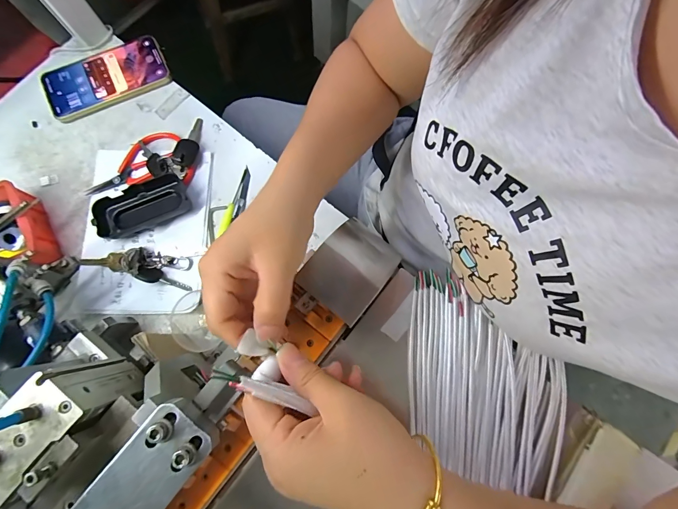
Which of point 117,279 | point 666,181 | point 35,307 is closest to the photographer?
point 666,181

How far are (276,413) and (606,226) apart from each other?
199 mm

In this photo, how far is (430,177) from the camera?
0.806 feet

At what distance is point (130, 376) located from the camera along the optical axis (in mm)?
285

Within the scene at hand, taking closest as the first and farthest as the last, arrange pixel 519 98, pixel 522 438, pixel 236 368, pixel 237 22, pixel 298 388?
pixel 519 98, pixel 298 388, pixel 236 368, pixel 522 438, pixel 237 22

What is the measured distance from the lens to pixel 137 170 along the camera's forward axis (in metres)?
0.440

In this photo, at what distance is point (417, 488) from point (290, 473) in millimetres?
65

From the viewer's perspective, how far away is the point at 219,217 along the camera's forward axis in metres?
0.432

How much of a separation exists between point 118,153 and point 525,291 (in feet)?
1.633

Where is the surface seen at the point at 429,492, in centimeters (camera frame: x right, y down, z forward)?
(4.5, 11.7, 16.6)

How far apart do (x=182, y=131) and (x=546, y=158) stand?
44.9cm

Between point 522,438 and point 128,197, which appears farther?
point 128,197

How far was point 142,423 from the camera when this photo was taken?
0.192 m

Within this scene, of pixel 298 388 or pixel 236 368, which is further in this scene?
pixel 236 368

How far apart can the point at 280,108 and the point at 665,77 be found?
0.561 meters

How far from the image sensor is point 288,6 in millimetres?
1074

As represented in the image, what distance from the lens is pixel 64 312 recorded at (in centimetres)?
40.5

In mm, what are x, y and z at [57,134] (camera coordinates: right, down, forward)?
(-379, -161, 453)

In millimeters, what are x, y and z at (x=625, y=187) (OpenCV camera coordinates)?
(129, -30, 151)

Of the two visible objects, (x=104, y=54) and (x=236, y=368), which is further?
(x=104, y=54)

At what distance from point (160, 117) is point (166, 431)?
1.387 ft

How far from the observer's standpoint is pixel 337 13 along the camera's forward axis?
2.929 feet

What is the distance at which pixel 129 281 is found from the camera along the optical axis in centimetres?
41.4
